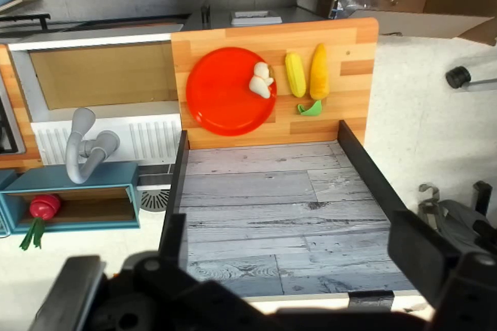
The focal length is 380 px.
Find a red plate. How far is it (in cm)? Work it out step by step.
Pixel: (229, 110)
Endpoints: (210, 53), (250, 131)
Apparent size = sqrt((250 - 210)**2 + (131 - 53)**2) = 88 px
Real size ~ 17.2 cm
Depth = focal length * real size / apparent size = 380 * 17.2 / 88 = 74.3 cm
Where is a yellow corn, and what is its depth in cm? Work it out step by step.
Pixel: (318, 67)
Endpoints: (319, 44), (319, 99)
Apparent size = 99 - 44 = 55 px
Real size ~ 10.2 cm
Depth = focal length * real size / apparent size = 380 * 10.2 / 55 = 70.5 cm
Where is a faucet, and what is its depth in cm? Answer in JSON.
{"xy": [95, 149], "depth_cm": 72.2}
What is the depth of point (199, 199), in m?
0.636
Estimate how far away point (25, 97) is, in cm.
78.9
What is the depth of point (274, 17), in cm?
77.6
